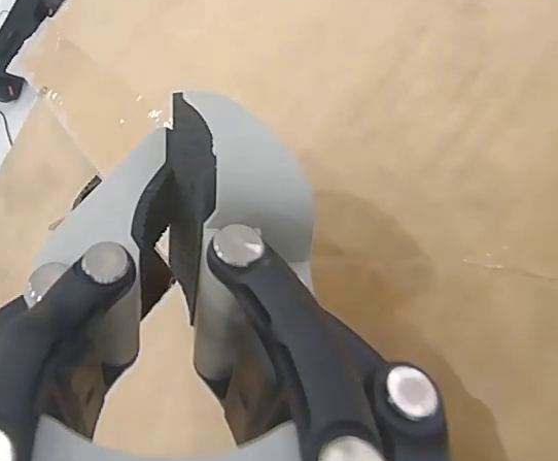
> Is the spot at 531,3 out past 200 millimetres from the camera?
No.
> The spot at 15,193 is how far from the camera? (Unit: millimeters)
Approx. 257 millimetres.
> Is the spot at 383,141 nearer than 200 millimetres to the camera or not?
Yes.
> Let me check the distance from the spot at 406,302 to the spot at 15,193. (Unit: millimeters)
Approx. 226 millimetres.
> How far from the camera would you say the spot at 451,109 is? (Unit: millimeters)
Approx. 122 millimetres.
